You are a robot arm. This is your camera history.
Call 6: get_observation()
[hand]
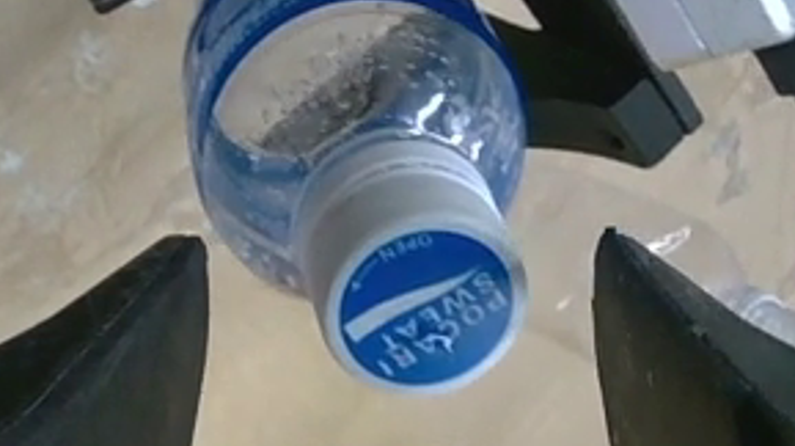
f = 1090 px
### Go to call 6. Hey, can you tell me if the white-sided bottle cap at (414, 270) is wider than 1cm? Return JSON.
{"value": true}

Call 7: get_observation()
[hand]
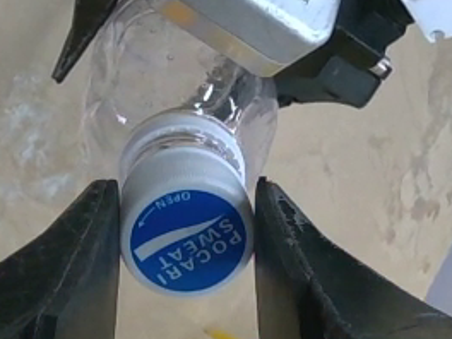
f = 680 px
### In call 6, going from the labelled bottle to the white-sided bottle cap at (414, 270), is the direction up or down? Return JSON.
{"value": "down"}

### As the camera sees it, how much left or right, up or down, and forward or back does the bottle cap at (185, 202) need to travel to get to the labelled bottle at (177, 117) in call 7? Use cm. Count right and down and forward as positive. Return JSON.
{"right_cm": -0.2, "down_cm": -1.7, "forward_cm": 2.2}

